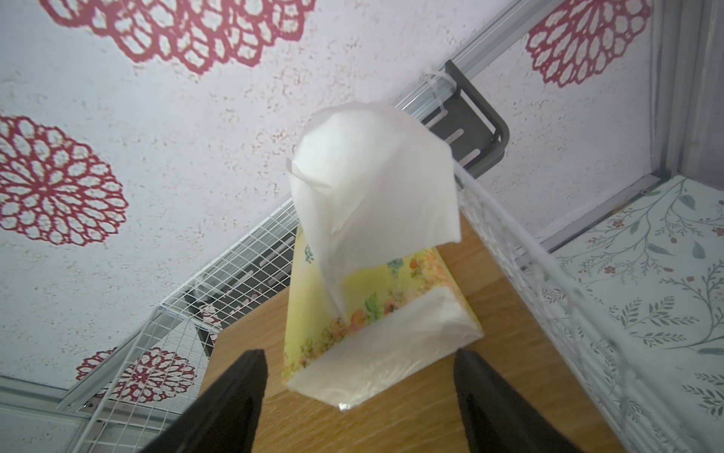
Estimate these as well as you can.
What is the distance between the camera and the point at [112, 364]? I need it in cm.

Approx. 46.4 cm.

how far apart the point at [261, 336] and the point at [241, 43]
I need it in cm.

Approx. 29.5 cm.

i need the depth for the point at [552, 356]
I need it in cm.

Approx. 10.7 cm.

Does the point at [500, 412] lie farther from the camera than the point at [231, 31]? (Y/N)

N.

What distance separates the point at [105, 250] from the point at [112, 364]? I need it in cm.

Approx. 23.2 cm.

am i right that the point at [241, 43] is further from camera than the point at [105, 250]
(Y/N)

N.

